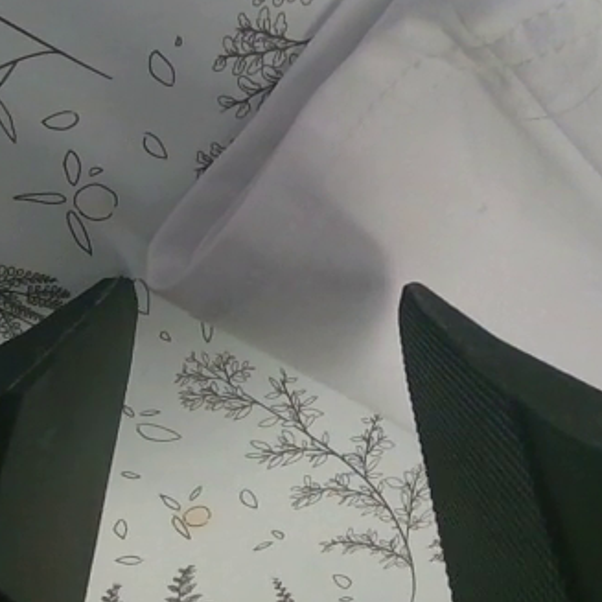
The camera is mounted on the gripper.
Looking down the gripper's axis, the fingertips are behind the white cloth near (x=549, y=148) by 0.033 m.
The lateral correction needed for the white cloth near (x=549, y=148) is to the right.
